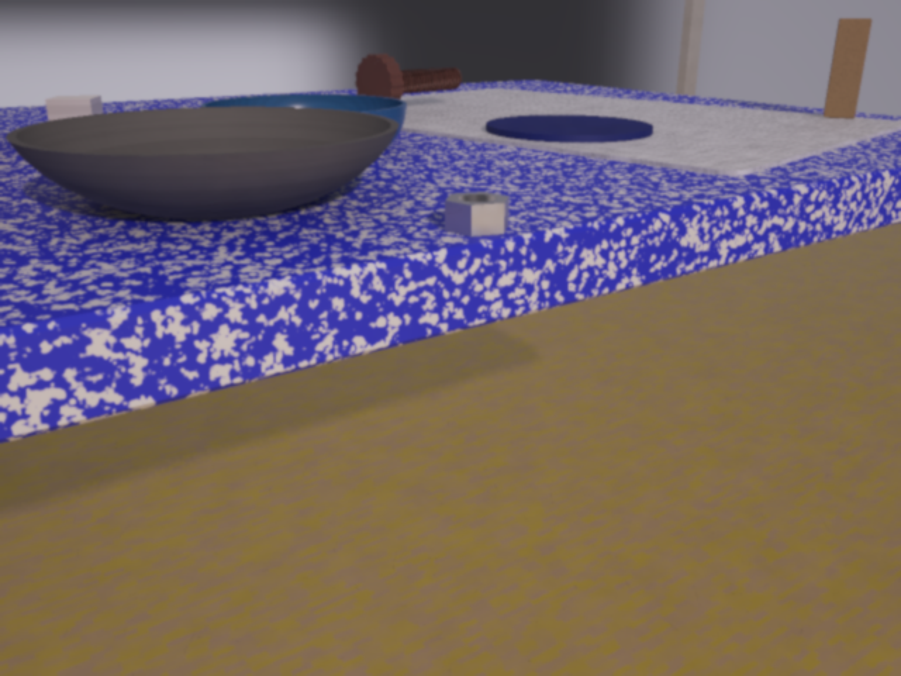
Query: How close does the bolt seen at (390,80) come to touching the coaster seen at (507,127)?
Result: 81 mm
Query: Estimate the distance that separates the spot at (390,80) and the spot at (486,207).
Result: 314 mm
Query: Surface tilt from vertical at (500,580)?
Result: 90 degrees
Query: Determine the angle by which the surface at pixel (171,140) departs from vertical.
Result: 46 degrees
